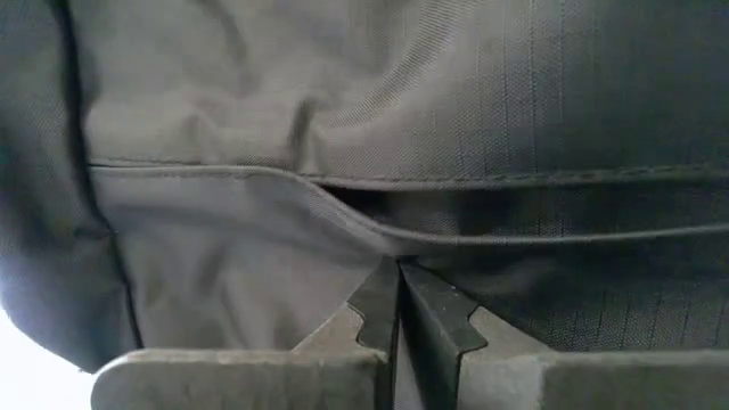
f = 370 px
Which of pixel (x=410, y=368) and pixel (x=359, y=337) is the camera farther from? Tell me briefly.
Pixel (x=410, y=368) sits farther back.
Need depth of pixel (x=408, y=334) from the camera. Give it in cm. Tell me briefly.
Roughly 8.9 cm from the viewpoint.
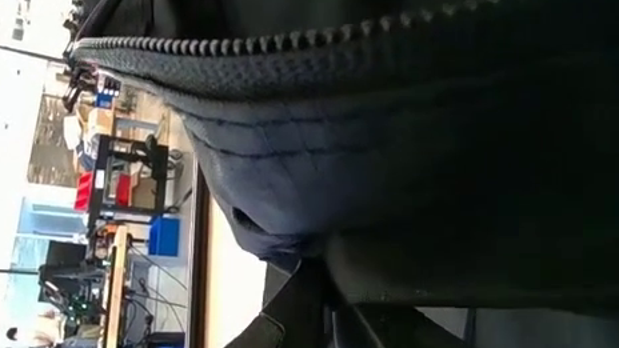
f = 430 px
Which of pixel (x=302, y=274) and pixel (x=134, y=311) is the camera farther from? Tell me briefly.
Pixel (x=134, y=311) sits farther back.
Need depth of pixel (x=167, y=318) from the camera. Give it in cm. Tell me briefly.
Roughly 283.9 cm from the viewpoint.
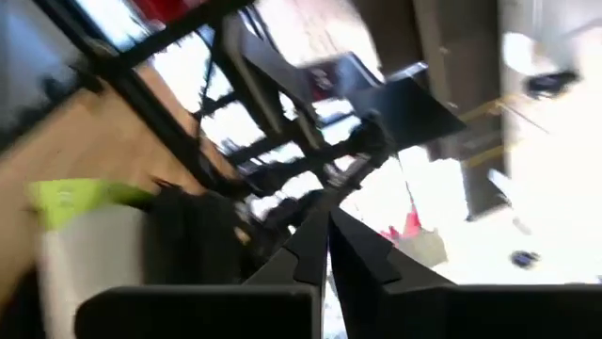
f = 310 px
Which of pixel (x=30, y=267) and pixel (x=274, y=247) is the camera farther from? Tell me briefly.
Pixel (x=274, y=247) sits farther back.
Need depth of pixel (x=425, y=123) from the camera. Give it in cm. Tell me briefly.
Roughly 117.9 cm from the viewpoint.
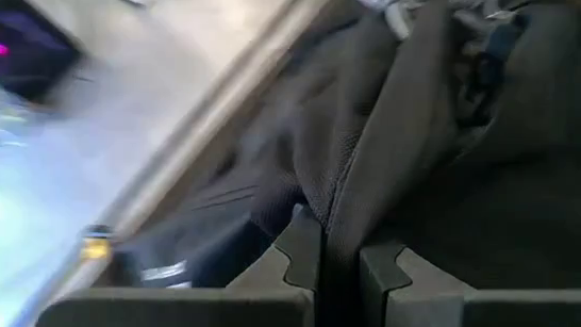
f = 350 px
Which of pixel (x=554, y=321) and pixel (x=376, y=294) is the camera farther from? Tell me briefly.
Pixel (x=376, y=294) sits farther back.
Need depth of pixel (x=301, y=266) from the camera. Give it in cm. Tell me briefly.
Roughly 6.5 cm from the viewpoint.
